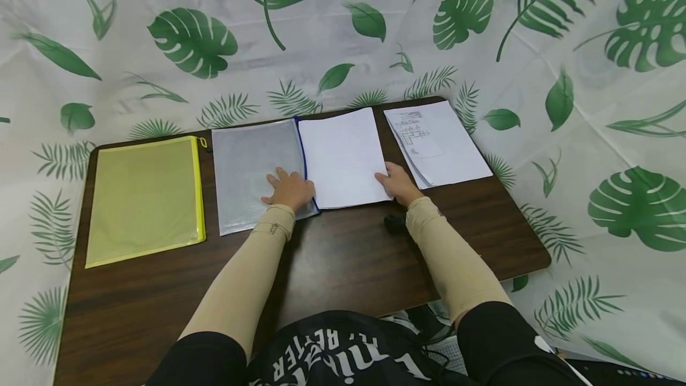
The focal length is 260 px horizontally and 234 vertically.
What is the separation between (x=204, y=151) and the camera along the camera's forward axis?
66.9 centimetres

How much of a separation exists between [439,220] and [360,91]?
18.48 inches

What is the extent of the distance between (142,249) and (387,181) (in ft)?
1.83

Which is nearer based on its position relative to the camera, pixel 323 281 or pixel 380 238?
pixel 323 281

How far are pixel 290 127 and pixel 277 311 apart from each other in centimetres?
51.1

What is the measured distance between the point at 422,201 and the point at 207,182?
0.51 meters

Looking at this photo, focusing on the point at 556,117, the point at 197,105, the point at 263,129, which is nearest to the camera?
the point at 556,117

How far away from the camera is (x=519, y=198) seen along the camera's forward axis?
2.134 ft

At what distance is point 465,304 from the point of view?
1.250 ft

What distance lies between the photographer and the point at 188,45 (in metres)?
0.50

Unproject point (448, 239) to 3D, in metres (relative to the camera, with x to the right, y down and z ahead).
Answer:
(0.188, 0.088, 0.444)

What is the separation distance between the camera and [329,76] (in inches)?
25.76

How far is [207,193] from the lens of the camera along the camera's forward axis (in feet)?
2.01

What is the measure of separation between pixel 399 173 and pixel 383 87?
319mm

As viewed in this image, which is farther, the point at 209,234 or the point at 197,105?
the point at 197,105

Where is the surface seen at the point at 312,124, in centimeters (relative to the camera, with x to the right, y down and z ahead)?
(-7.7, -21.4, 71.4)

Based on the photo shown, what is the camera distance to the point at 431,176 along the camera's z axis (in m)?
0.66

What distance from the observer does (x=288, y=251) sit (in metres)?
0.57

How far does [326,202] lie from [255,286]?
275 millimetres

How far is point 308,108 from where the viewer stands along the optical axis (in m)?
0.74

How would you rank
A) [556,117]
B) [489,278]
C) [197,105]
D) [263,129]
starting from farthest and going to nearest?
[263,129] > [197,105] > [556,117] > [489,278]

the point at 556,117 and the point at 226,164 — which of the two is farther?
the point at 226,164

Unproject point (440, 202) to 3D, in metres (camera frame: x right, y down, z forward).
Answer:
(0.257, 0.023, 0.655)
